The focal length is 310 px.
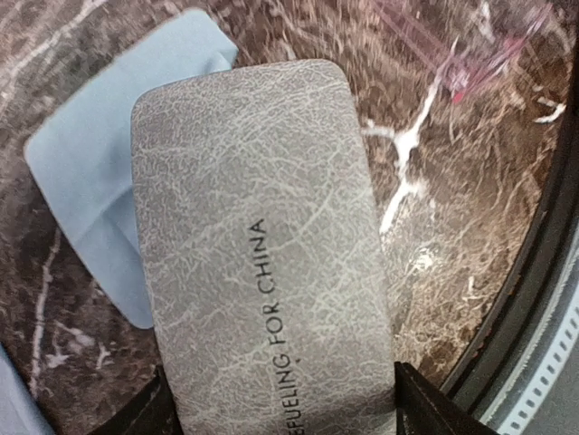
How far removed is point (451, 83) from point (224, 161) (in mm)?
171

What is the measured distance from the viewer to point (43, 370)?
0.449 ft

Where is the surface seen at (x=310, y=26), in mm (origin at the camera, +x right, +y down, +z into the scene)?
(17, -114, 160)

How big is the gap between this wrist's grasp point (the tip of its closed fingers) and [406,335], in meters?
0.095

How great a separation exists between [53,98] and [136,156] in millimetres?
133

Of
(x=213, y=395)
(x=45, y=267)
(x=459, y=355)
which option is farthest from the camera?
(x=459, y=355)

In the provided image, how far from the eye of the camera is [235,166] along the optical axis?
0.244 ft

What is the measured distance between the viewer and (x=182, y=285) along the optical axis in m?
0.074

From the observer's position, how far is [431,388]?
0.072 metres

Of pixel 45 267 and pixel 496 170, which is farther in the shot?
pixel 496 170

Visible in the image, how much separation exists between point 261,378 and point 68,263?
0.133 meters

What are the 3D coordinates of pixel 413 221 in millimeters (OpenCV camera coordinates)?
(73, 2, 161)

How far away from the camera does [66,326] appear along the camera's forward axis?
0.140 m

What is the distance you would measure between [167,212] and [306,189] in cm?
3.5

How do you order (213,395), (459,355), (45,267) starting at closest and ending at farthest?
1. (213,395)
2. (45,267)
3. (459,355)

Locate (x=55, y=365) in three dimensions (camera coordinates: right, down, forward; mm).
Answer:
(-136, 88, 138)

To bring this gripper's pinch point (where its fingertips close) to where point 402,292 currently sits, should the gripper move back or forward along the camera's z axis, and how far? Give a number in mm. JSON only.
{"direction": "forward", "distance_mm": 66}

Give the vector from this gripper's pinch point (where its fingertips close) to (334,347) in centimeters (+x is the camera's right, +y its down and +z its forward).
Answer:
(1.1, -2.2, -2.0)

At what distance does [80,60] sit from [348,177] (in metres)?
0.180

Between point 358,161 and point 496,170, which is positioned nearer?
point 358,161

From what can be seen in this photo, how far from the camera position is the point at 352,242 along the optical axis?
74 mm

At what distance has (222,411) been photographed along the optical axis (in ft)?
0.234

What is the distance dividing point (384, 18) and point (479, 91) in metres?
0.080

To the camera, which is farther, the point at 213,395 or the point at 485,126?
the point at 485,126

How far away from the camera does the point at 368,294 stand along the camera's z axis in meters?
0.074

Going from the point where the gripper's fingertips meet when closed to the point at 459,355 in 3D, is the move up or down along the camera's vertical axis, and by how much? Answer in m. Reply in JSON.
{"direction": "down", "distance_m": 0.032}

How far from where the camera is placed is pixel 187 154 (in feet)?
0.246
